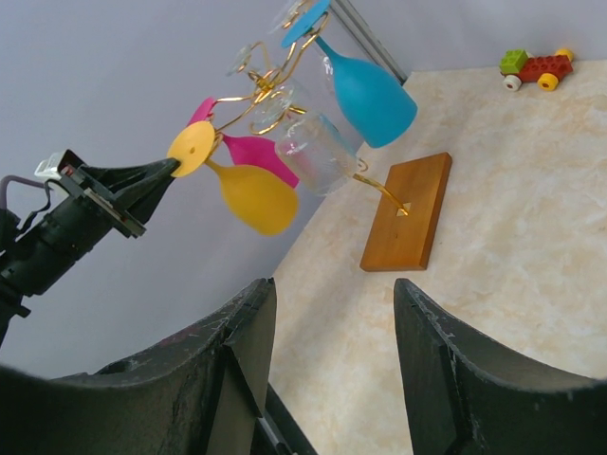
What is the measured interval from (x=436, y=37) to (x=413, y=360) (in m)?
0.80

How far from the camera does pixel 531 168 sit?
552 millimetres

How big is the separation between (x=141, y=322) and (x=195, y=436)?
2.819 ft

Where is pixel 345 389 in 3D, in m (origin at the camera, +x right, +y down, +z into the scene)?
(0.062, 0.235, 0.590)

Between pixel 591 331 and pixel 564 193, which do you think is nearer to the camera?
pixel 591 331

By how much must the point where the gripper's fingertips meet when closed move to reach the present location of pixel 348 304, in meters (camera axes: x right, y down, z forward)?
(0.065, 0.106, 0.527)

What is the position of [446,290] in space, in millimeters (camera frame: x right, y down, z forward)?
(198, 87, 551)

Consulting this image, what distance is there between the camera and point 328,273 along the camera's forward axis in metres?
0.76

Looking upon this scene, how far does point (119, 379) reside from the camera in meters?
0.07

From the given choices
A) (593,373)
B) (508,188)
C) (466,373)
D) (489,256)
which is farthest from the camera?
(508,188)

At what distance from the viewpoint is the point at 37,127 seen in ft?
2.29

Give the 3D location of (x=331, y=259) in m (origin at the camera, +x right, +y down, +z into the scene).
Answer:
(0.054, 0.060, 0.774)

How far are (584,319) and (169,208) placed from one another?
27.89 inches

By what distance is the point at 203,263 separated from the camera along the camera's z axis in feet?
2.89

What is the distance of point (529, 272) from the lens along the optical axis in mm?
476

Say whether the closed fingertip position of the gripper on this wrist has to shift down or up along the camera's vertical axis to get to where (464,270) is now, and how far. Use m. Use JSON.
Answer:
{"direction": "down", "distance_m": 0.038}

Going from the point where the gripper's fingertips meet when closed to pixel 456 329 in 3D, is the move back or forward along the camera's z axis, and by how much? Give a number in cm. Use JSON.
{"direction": "back", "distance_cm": 5.6}

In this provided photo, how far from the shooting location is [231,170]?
528 mm

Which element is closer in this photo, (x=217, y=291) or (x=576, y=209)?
(x=576, y=209)

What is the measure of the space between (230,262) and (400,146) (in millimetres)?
434

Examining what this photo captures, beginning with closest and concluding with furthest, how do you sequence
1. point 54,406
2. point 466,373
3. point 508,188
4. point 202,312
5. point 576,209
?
point 54,406 < point 466,373 < point 576,209 < point 508,188 < point 202,312

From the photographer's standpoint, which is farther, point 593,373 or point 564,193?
point 564,193

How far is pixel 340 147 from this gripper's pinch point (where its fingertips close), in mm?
327

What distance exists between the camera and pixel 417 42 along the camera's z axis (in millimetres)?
815

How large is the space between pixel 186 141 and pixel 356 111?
203 millimetres

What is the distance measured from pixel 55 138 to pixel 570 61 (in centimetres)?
82.7

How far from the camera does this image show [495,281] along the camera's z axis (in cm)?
50.4
